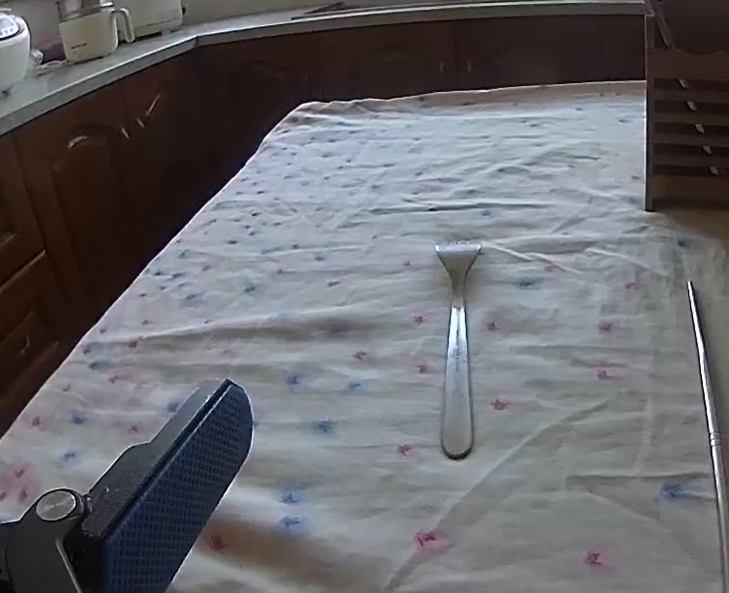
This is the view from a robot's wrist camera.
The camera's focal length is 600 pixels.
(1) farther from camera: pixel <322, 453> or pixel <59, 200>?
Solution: Pixel <59, 200> is further away.
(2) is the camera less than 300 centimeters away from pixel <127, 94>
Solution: yes
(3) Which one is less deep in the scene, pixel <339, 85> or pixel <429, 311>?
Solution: Pixel <429, 311> is in front.
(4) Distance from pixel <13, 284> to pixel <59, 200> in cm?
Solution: 20.3 centimeters or so.
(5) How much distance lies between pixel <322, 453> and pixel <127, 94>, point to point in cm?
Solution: Somewhere around 125.3 centimeters.
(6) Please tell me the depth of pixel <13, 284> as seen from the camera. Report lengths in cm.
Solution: The camera is 96.2 centimeters from pixel <13, 284>.
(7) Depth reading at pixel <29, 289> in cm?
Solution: Approximately 100.6 centimeters.
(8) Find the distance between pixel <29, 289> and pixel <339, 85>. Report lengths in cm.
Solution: Straight line: 91.1 centimeters.
